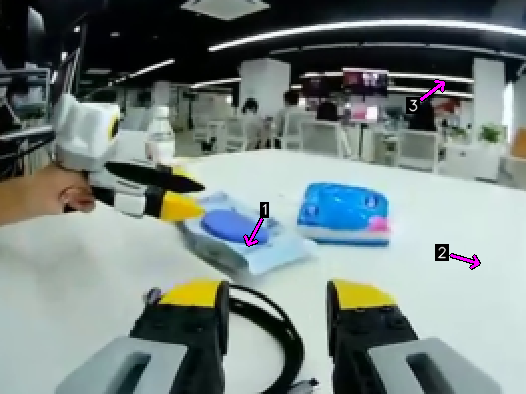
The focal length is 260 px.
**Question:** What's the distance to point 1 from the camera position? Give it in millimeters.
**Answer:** The depth is 317 mm.

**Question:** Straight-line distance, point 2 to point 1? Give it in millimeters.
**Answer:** The distance is about 309 mm.

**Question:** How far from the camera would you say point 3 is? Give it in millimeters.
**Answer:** 4147 mm from the camera.

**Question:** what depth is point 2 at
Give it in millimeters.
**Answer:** Approximately 255 mm.

